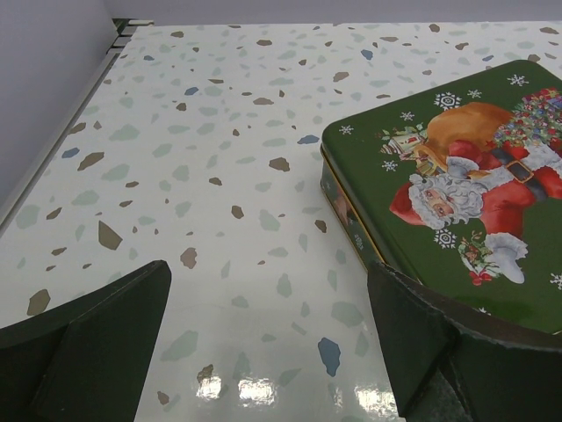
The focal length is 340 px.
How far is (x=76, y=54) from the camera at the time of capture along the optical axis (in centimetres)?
41.8

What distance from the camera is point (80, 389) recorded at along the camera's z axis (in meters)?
0.08

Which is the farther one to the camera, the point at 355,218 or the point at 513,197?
the point at 355,218

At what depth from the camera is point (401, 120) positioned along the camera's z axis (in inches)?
8.81

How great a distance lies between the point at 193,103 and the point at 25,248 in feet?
0.64

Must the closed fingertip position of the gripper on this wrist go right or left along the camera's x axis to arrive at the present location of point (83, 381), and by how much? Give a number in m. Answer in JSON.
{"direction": "left", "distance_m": 0.042}

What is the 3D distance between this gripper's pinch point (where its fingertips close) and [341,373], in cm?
9.1

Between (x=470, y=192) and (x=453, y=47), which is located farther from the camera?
(x=453, y=47)

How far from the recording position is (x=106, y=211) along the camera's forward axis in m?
0.27

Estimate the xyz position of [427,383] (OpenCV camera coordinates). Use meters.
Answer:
(0.038, 0.046, 0.092)

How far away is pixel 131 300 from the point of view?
0.11 m

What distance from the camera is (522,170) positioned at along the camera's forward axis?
192 millimetres

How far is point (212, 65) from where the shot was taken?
0.39 meters

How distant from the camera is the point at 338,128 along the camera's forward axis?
0.23 m

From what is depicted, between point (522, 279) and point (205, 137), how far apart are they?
264 mm

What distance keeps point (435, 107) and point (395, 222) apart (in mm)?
97

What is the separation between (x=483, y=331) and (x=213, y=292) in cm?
18.0

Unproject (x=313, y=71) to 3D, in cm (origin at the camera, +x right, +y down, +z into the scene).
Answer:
(3.0, -15.4, 37.0)

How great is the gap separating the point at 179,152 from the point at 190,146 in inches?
0.44

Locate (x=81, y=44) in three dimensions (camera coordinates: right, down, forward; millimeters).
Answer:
(-259, -213, 427)

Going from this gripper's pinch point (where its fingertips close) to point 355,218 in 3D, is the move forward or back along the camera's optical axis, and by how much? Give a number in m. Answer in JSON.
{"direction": "forward", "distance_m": 0.068}

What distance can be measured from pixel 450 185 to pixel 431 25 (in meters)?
0.32

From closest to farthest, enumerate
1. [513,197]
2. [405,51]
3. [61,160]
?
[513,197], [61,160], [405,51]

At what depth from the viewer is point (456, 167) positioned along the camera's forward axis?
0.650ft

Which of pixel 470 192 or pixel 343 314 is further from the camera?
pixel 343 314

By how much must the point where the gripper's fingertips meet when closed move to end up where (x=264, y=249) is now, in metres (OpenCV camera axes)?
(-0.007, 0.001, 0.097)

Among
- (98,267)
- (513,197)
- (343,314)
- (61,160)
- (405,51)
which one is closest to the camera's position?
(513,197)
